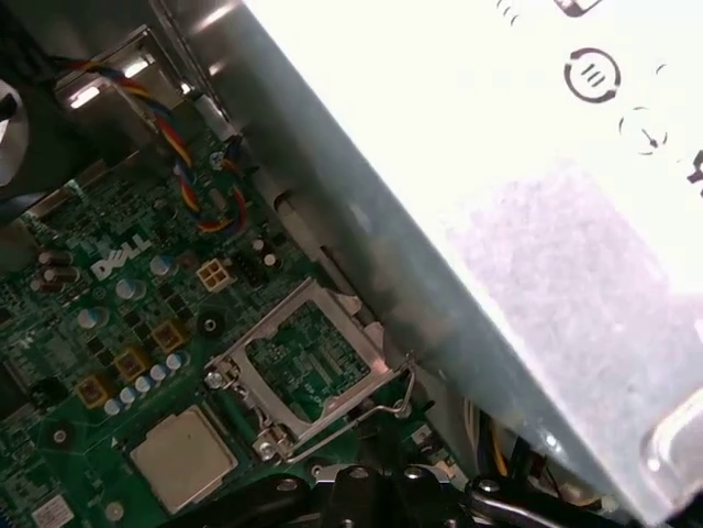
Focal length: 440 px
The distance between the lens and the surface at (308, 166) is 8.6 cm.
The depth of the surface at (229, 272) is 17.6 cm.
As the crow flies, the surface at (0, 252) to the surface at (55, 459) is 8.5 cm.
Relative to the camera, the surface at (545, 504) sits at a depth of 9.8 cm.
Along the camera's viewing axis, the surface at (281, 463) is 17.7 cm out.
